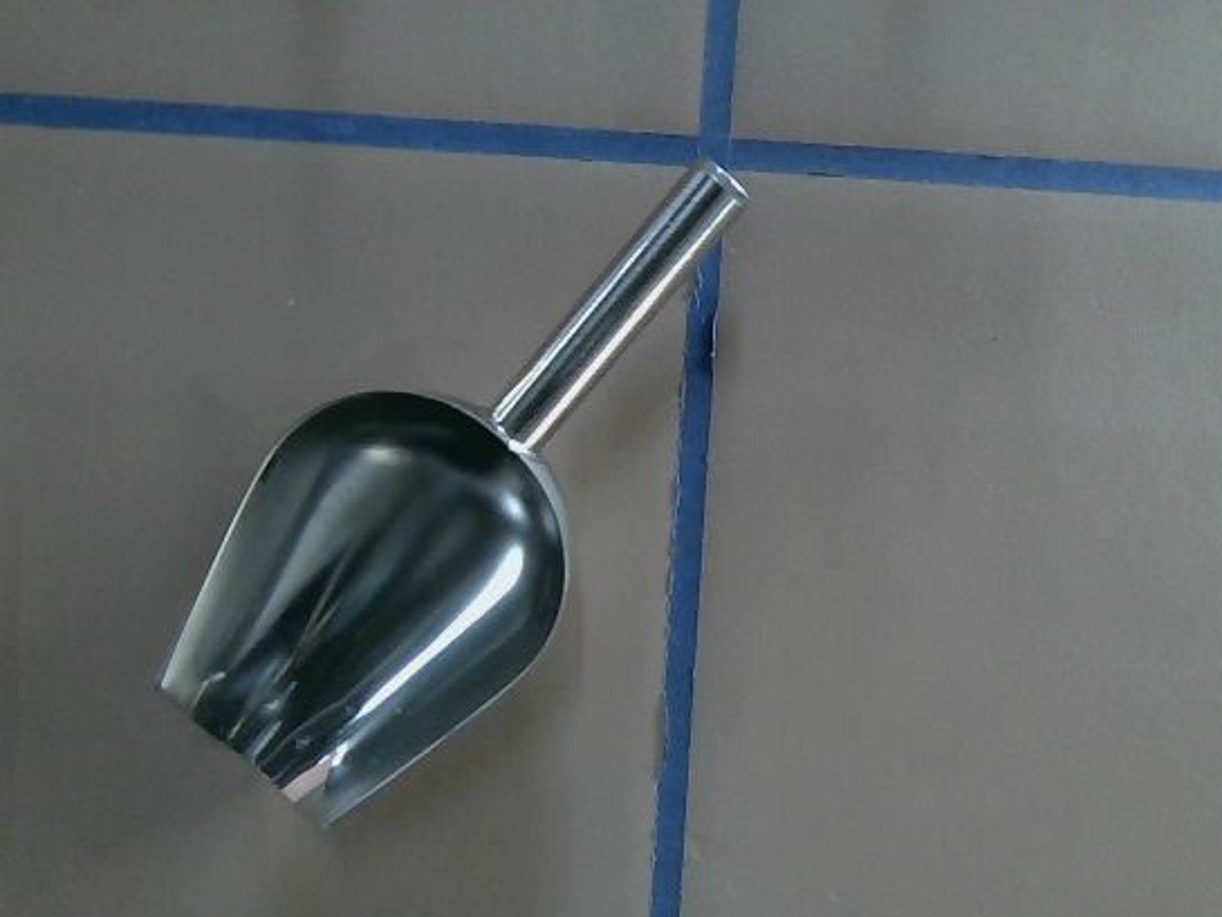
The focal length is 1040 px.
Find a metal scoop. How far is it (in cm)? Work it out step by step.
Pixel: (386, 584)
Opposite edges: (244, 754), (716, 167)
Apparent span = √((716 - 244)² + (754 - 167)²) = 753 px
Actual span ≈ 22.8 cm
Distance from the camera = focal length · actual span / apparent span = 1040 · 22.8 / 753 = 31.5 cm
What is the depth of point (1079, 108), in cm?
33.6
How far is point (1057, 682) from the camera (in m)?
0.347
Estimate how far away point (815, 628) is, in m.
0.345
